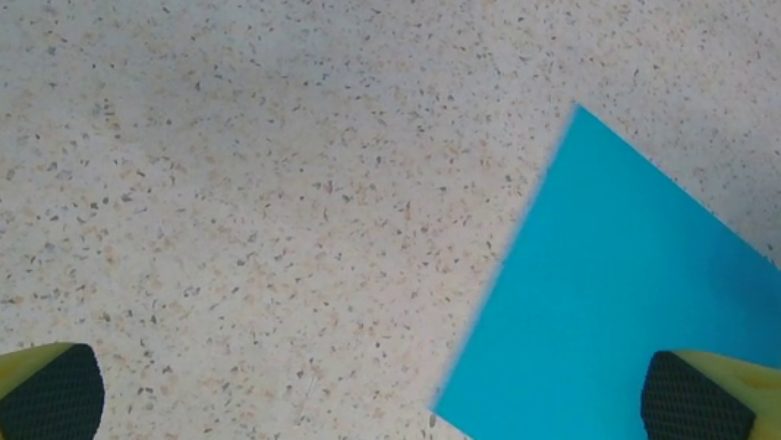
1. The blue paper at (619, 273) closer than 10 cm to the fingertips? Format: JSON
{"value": false}
